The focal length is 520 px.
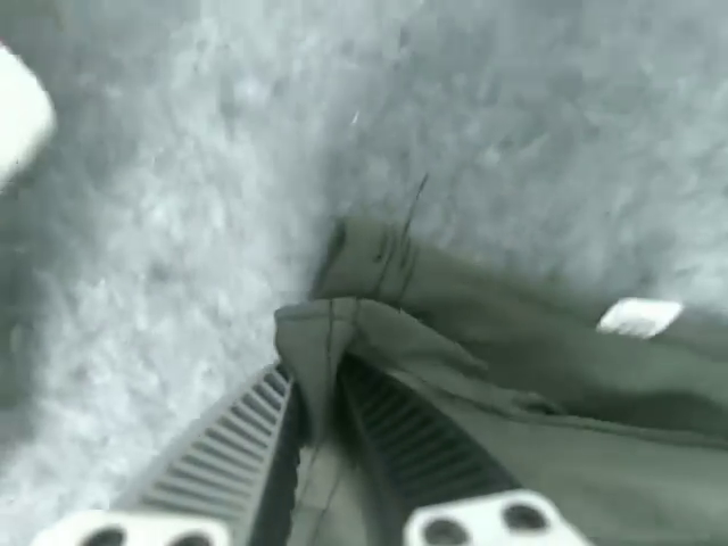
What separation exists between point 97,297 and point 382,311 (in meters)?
0.076

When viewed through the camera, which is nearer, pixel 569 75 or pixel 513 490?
pixel 513 490

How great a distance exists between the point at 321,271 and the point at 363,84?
48mm

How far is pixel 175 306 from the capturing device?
0.140 m

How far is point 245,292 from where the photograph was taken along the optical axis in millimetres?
140

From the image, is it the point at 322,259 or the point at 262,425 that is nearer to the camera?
the point at 262,425

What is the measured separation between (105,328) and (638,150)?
0.148m

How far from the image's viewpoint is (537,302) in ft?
0.451

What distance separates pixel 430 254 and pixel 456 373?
3.3cm

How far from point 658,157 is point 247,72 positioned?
0.346ft

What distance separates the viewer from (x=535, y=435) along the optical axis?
0.141 meters

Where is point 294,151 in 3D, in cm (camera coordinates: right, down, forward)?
(-1.4, -2.9, 12.7)

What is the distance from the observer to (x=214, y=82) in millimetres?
121

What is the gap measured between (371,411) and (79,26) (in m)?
0.105

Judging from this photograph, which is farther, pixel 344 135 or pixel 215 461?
pixel 344 135

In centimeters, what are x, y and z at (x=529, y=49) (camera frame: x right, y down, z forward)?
(4.2, -5.2, 12.3)

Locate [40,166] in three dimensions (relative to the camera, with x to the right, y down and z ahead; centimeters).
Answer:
(-7.5, -2.5, 12.5)

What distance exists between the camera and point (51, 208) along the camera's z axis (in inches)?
5.08

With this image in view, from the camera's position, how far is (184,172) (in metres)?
0.128

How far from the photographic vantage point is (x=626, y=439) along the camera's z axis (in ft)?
0.467

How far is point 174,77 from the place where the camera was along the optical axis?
12.0 cm
